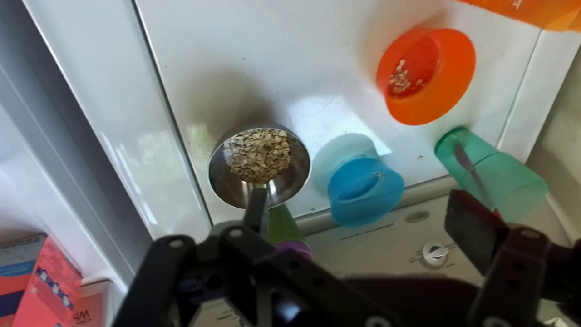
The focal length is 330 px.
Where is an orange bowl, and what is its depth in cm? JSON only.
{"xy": [447, 86], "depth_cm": 42.1}
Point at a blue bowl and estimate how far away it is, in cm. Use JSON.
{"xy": [366, 195], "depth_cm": 54.2}
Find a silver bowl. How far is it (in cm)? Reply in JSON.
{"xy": [297, 165], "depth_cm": 41.7}
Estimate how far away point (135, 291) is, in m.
0.087
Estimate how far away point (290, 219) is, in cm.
47.4
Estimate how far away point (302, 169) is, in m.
0.408
